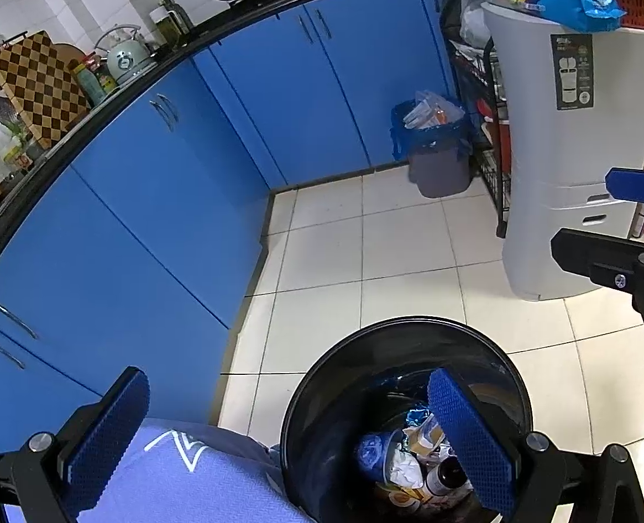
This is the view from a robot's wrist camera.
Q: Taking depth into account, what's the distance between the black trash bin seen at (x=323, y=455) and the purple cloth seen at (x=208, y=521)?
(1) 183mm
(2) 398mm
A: (1)
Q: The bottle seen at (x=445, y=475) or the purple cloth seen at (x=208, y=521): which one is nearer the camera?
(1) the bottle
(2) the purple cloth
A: (2)
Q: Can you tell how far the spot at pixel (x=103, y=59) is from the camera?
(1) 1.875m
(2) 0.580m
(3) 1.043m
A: (3)
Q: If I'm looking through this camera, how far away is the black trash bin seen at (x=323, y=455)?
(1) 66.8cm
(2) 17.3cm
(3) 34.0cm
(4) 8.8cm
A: (3)
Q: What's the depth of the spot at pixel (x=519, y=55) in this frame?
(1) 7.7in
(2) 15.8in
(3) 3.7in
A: (2)
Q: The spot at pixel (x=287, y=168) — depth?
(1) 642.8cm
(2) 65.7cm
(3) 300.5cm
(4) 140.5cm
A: (4)
